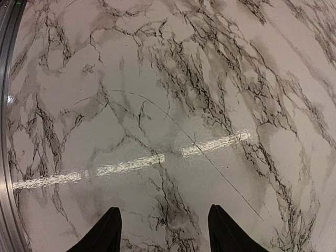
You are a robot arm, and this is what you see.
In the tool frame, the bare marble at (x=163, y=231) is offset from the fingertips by 0 in to the left, 3 in down and 1 in forward.
